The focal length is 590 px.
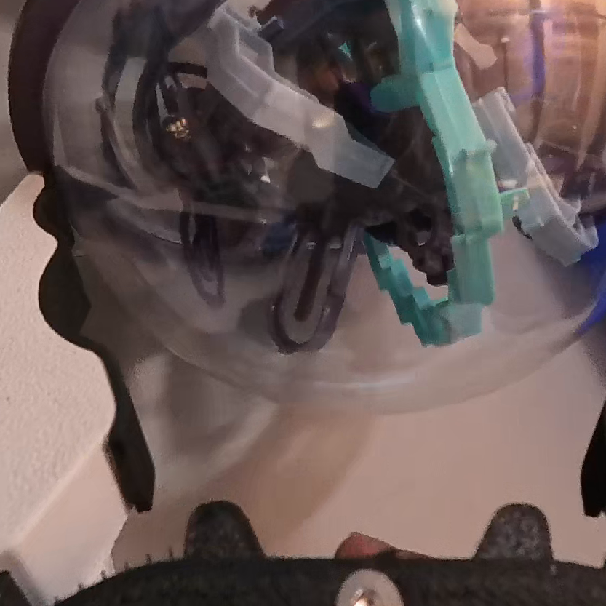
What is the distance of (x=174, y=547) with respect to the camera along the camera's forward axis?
0.183 m

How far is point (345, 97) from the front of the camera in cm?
9.3

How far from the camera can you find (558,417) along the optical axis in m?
0.272

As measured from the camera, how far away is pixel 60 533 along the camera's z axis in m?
0.071

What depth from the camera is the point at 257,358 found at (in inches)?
5.07

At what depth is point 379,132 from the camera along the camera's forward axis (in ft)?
0.309
